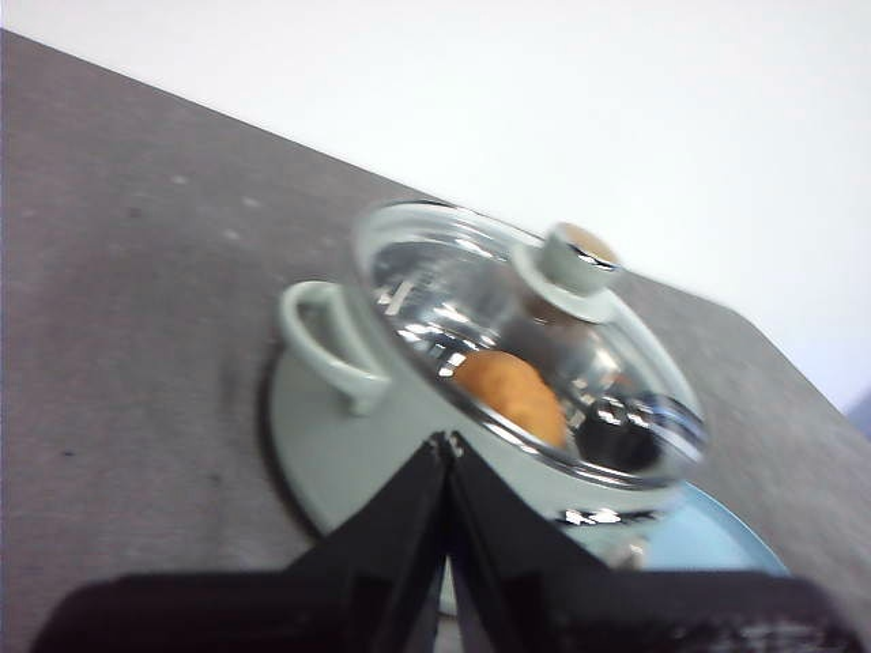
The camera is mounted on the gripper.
With a barrier placed midway between the steamer and the potato, which side of it in the image, left or right, would the arm reach to grab the steamer? Answer: left
Passing an item from the spot of the steamer to the spot of the potato, which image direction does it move: right or left? Answer: right
